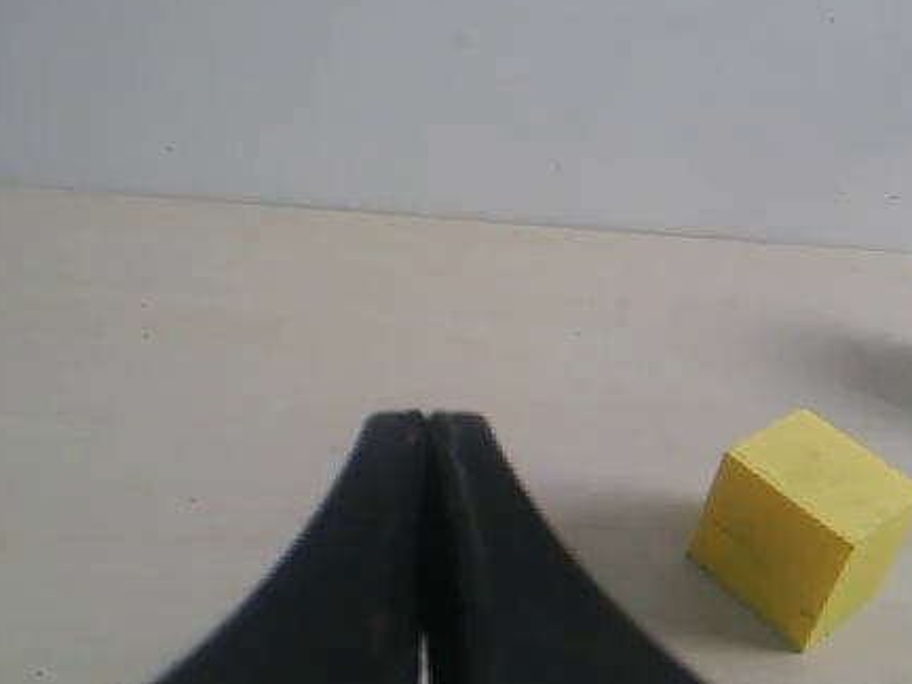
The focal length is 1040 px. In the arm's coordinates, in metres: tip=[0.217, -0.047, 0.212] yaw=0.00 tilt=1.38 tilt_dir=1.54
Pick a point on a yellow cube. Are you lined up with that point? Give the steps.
Yellow cube: at (805, 526)
Going straight down, the gripper lands: below the image
Gap right in the image ≈ 0.179 m
Gap up in the image ≈ 0.197 m
Image right, in the arm's axes = (cos(yaw), sin(yaw)) = (cos(0.00), sin(0.00)) = (1.000, 0.000)
Image up, in the arm's axes = (-sin(yaw), cos(yaw)) = (0.000, 1.000)
Move = gap right * image right + gap up * image up = 0.179 * (1.000, 0.000) + 0.197 * (0.000, 1.000) = (0.179, 0.197) m
Target = tip + move = (0.217, -0.047) + (0.179, 0.197) = (0.396, 0.150) m
Length of the move = sqrt(0.179^2 + 0.197^2) = 0.266 m
Lined up (within 0.02 m)? 0.266 >= 0.02, so no
